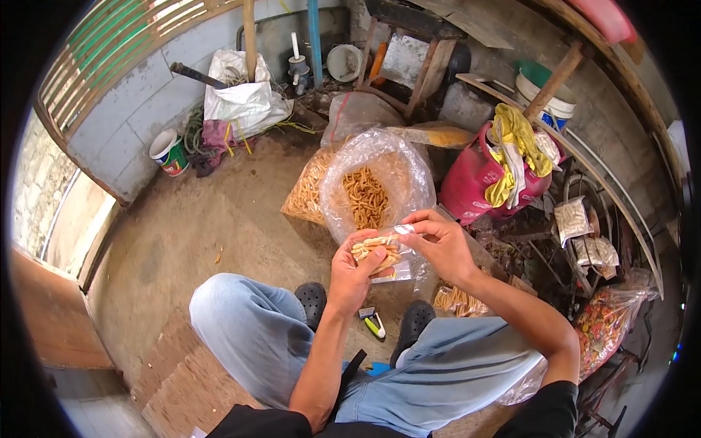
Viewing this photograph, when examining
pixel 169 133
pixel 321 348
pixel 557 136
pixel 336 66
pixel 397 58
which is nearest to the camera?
pixel 321 348

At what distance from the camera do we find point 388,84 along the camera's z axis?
1191 mm

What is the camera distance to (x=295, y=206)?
2.465ft

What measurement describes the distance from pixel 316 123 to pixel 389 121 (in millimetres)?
384

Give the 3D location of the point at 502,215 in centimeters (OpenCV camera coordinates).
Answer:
(68.7, -5.6, 86.6)

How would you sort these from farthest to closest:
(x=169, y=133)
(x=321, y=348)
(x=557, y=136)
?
(x=169, y=133) > (x=557, y=136) > (x=321, y=348)

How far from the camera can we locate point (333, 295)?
0.334m

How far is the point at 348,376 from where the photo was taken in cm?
43.2

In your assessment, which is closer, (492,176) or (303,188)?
(492,176)

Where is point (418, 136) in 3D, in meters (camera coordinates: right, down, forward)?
(0.218, -0.306, 0.690)

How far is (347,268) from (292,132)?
2.826 ft

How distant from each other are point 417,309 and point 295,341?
0.455 metres

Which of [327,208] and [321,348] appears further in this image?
[327,208]

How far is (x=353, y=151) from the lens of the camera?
1.918 feet

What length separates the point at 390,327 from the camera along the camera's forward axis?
2.346 ft

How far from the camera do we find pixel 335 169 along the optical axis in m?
0.576

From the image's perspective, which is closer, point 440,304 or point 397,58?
point 440,304

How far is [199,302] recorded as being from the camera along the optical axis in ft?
0.800

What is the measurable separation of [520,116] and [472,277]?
21.90 inches

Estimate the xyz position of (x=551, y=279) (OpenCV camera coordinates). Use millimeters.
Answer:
(1056, 277, 820)

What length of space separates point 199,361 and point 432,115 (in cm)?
162.2

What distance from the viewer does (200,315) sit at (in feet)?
0.784

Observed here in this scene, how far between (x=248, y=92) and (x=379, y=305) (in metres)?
0.954
